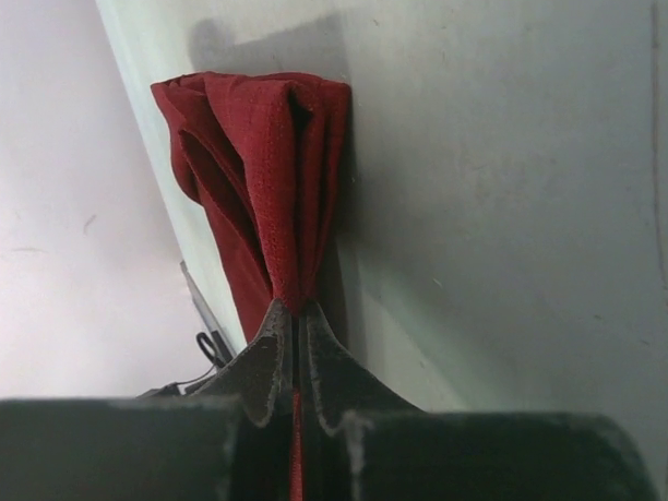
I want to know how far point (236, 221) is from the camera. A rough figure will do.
18 centimetres.
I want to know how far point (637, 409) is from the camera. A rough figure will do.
7 centimetres.
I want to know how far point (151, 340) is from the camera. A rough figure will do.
83 centimetres.
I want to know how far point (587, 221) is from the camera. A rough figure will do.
7 centimetres.
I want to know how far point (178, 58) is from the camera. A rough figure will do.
27 centimetres.
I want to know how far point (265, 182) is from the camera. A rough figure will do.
12 centimetres.
